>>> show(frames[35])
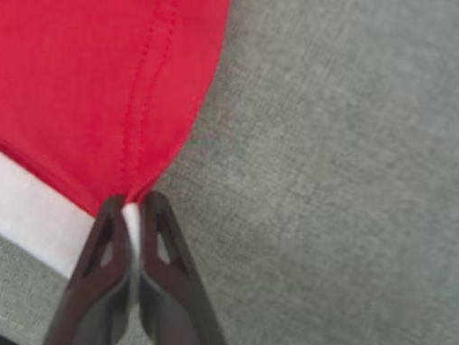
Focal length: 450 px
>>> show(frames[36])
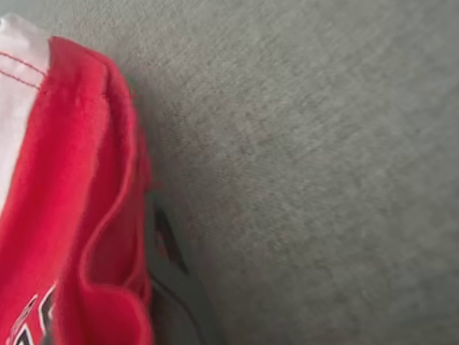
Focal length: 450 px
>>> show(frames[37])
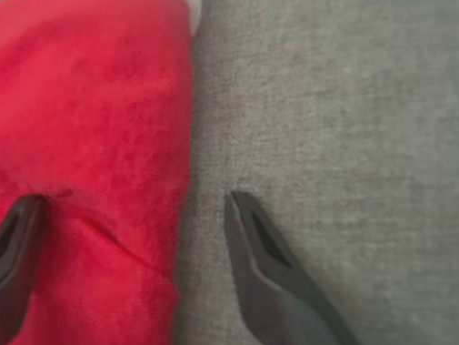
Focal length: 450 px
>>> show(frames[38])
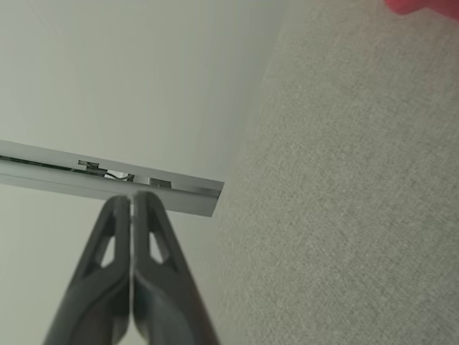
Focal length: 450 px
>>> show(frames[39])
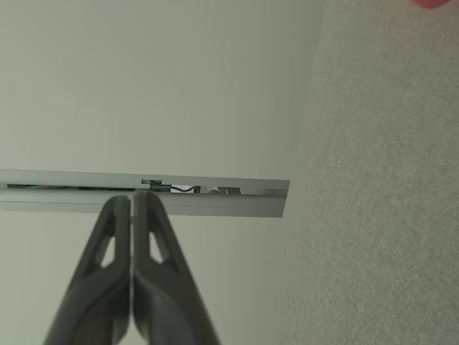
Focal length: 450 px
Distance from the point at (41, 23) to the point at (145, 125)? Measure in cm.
22.1 centimetres

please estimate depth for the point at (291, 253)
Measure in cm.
42.8 centimetres

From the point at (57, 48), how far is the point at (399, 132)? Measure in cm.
52.4 centimetres

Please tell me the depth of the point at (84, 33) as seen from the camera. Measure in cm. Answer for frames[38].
62.5 centimetres

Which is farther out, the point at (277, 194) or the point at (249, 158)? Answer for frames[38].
the point at (249, 158)

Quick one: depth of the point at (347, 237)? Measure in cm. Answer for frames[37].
9.0 centimetres

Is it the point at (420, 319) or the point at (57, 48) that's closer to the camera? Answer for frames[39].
the point at (420, 319)

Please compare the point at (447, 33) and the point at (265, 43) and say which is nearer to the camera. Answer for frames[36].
the point at (447, 33)

